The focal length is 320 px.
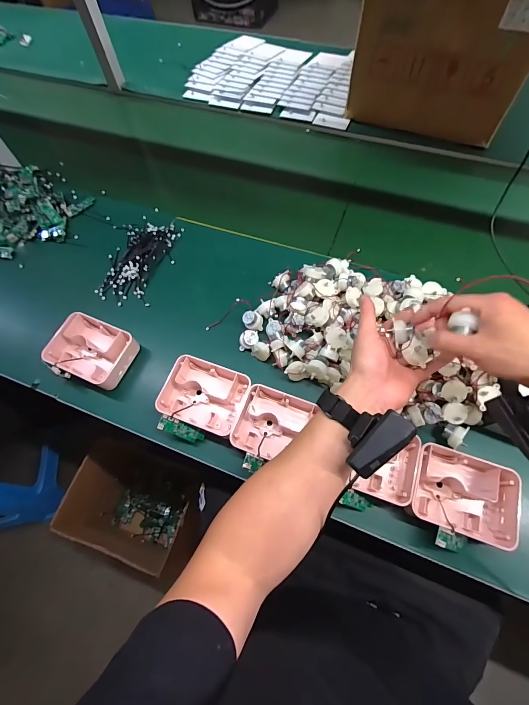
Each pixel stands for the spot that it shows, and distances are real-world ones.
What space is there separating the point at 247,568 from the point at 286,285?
17.04 inches

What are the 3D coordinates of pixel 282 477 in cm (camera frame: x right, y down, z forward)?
(1.9, 13.3, 33.8)

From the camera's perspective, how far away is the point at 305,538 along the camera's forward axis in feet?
1.071

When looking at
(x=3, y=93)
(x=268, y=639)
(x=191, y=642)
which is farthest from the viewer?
(x=3, y=93)

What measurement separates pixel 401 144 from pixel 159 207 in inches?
24.35

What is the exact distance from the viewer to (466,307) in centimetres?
32.5

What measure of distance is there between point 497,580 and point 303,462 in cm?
32.8

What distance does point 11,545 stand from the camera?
1.068 meters

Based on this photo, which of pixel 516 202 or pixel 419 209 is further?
pixel 516 202

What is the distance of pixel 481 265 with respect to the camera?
59.9 cm

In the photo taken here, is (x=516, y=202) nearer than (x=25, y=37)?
Yes

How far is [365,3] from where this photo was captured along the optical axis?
63.3cm

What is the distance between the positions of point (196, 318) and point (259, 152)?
53.6 cm

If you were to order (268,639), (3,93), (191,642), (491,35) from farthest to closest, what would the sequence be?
(3,93), (491,35), (268,639), (191,642)

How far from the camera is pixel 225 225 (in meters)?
0.665

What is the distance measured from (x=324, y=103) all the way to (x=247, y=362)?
74.6cm

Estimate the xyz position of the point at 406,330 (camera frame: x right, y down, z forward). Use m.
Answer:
(0.183, -0.028, 0.408)

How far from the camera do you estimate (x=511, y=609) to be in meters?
0.946

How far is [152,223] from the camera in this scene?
66.3 cm

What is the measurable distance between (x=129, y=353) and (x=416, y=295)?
487 mm

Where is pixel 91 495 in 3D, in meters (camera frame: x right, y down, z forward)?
(-0.533, 0.442, 0.980)

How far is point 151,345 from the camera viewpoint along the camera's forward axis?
0.575m

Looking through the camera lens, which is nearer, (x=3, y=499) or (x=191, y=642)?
(x=191, y=642)
